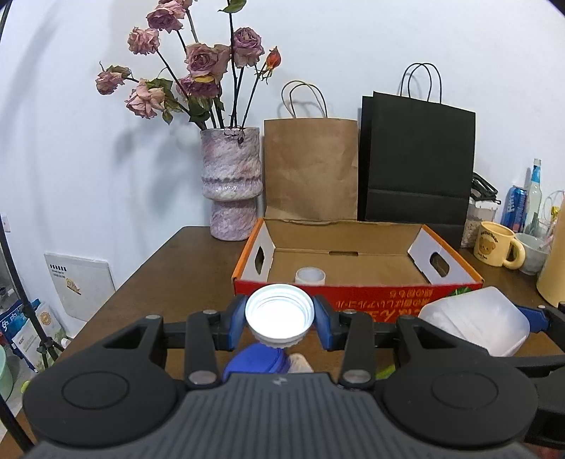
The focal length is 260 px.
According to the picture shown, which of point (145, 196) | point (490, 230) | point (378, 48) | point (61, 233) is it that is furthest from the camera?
point (61, 233)

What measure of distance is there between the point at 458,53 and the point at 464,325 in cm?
70.7

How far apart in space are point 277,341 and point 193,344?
0.060m

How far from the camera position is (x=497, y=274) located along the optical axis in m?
0.413

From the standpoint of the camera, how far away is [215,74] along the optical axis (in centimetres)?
37.1

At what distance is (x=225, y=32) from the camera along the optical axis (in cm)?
48.9

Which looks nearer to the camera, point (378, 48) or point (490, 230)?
point (490, 230)

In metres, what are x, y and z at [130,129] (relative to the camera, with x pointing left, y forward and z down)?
(0.417, 0.598, -0.294)

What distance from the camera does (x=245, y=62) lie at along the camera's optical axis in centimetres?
37.1

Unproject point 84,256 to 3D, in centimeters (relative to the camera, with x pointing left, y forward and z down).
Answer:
(72.7, 77.5, 7.7)

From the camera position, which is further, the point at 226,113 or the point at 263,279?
the point at 226,113

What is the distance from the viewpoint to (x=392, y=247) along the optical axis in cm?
50.0

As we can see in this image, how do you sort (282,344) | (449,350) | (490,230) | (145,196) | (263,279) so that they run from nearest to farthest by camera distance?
(449,350)
(282,344)
(263,279)
(490,230)
(145,196)

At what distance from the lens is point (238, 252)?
51.7 centimetres

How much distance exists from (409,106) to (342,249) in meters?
0.328

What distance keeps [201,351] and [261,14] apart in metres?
0.691

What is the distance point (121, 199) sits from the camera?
0.679m

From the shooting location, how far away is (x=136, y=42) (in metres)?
0.349

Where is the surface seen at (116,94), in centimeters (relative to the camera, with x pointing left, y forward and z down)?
(46.5, 55.9, -39.8)

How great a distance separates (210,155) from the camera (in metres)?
0.492

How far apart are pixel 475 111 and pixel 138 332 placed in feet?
2.611

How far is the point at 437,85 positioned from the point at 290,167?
1.443 ft

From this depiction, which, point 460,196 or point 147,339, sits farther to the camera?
point 460,196
